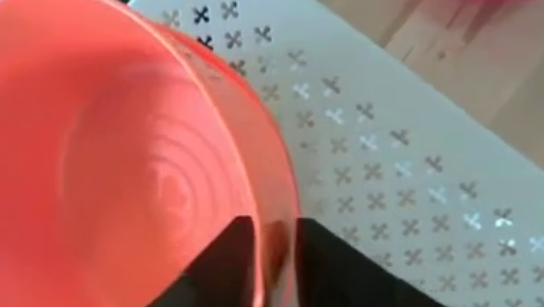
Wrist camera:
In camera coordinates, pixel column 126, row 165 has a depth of 0.159 meters.
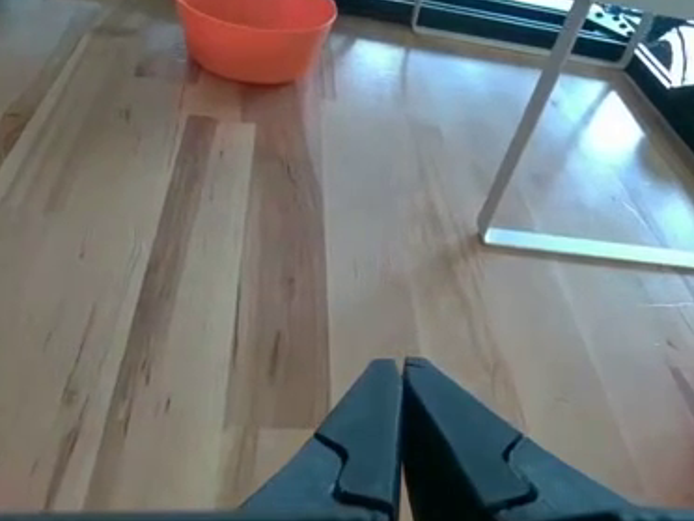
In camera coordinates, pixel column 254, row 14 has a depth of 0.491 meters.
